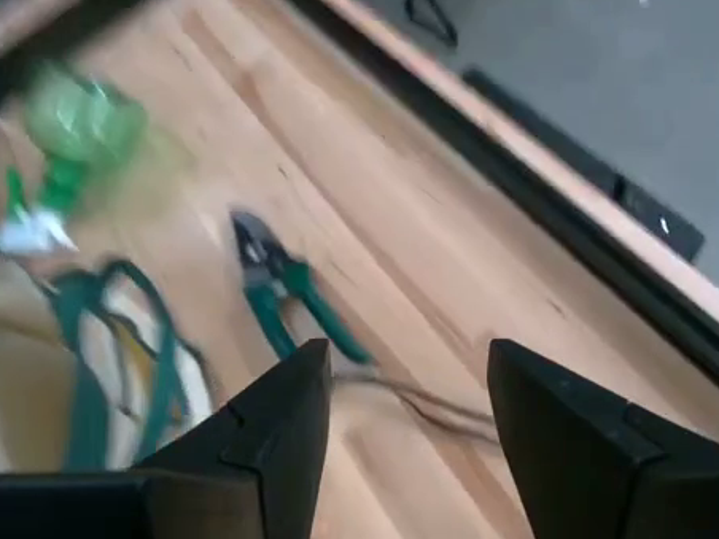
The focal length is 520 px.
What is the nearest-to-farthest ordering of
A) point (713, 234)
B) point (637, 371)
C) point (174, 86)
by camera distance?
point (637, 371), point (174, 86), point (713, 234)

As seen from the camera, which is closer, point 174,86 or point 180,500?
point 180,500

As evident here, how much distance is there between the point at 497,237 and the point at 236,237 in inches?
7.59

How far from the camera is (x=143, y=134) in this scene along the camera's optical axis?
1.579 ft

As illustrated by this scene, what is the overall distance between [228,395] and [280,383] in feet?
0.944

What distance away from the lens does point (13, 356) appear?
287mm

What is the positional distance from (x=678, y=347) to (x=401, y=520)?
18.4 cm

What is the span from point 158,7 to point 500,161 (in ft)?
1.438

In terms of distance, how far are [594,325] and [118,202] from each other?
39.4 centimetres

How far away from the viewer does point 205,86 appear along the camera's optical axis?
0.488 metres

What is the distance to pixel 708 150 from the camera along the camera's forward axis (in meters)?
1.230

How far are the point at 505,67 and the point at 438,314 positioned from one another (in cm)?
137.2

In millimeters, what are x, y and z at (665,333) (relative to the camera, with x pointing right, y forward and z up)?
(175, 289, -36)

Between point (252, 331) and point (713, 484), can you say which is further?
point (252, 331)

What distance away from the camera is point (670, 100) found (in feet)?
4.299

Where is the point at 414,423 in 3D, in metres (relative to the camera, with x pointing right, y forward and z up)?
(0.033, 0.309, -0.093)

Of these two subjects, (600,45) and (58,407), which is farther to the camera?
(600,45)

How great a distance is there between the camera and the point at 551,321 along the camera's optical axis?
310 millimetres

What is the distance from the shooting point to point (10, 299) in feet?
0.864

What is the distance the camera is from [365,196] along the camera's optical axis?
38.6cm

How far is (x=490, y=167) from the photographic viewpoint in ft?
1.169

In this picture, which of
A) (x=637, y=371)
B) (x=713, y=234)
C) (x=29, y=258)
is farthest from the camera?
(x=713, y=234)

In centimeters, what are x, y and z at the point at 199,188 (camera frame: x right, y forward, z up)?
(-13.4, 43.6, 6.8)
